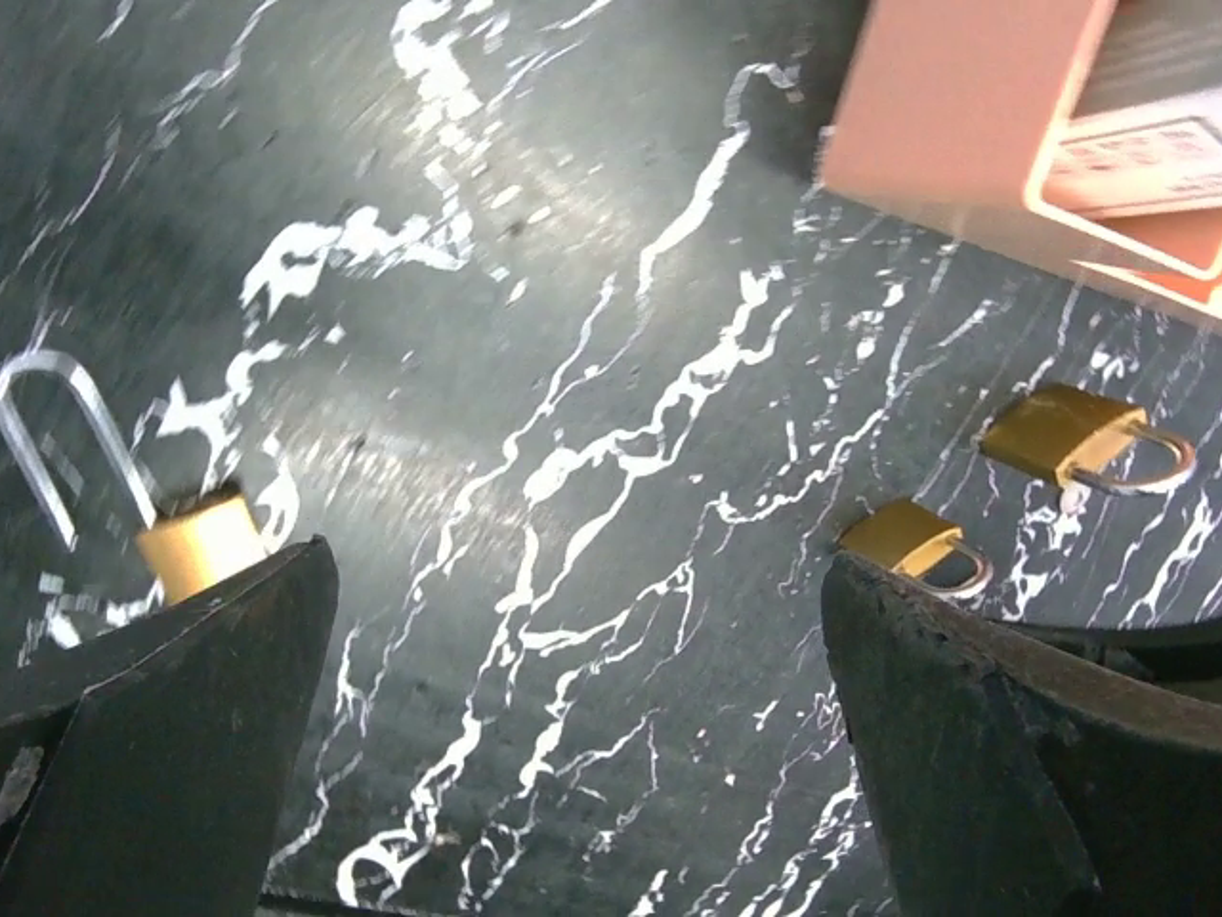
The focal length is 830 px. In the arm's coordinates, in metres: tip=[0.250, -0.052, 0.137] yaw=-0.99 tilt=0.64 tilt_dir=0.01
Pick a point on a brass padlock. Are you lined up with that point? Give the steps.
Brass padlock: pixel (905, 535)
Where the gripper would land if lowered straight down: (428, 394)
Gap right in the picture ≈ 0.181 m
Gap up in the picture ≈ -0.070 m
Picture right, in the arm's axes = (cos(yaw), sin(yaw)) = (cos(-0.99), sin(-0.99)) = (0.549, -0.836)
Picture up, in the arm's axes = (-sin(yaw), cos(yaw)) = (0.836, 0.549)
Move = gap right × picture right + gap up × picture up = 0.181 × (0.549, -0.836) + (-0.070) × (0.836, 0.549) = (0.041, -0.190) m
Target = tip + move = (0.250, -0.052) + (0.041, -0.190) = (0.291, -0.242) m
Length of the move = √(0.041² + (-0.190)²) = 0.194 m
Lined up (within 0.02 m)? 0.194 ≥ 0.02, so no
